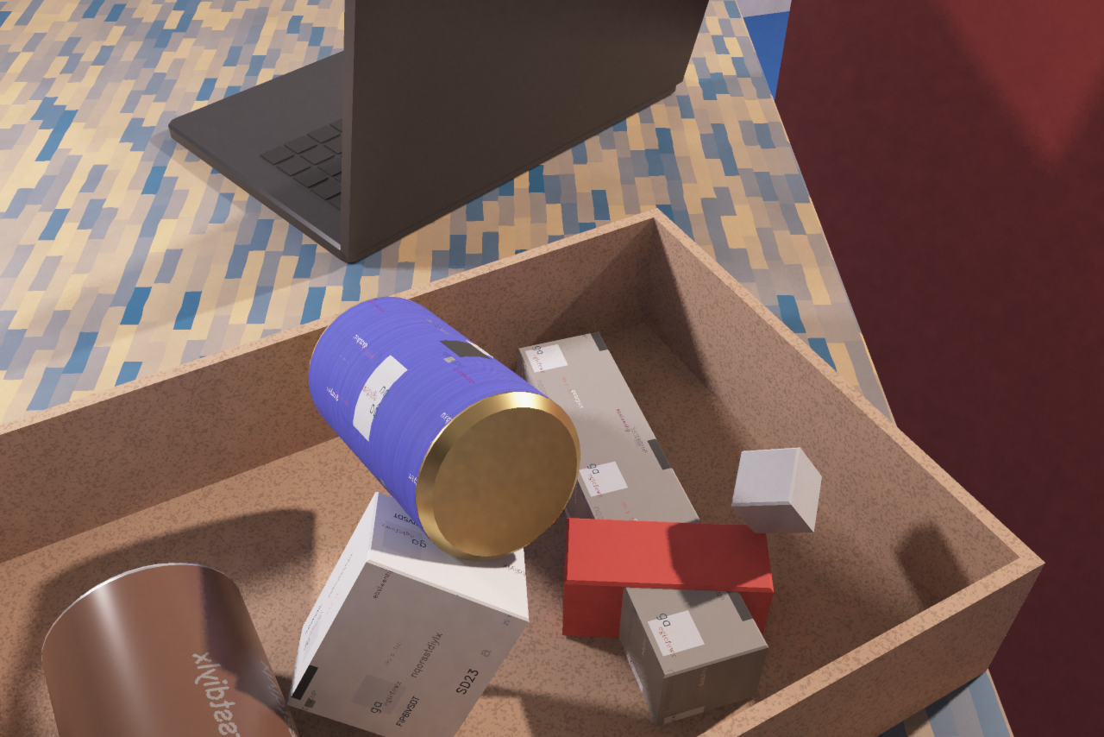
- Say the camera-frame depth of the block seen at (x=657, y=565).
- 16.9 inches
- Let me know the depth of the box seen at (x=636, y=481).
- 18.2 inches
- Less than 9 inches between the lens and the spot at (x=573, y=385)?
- no
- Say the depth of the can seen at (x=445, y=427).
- 14.1 inches
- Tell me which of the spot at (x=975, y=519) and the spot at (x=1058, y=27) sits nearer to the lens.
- the spot at (x=975, y=519)
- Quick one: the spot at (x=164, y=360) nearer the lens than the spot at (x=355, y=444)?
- no
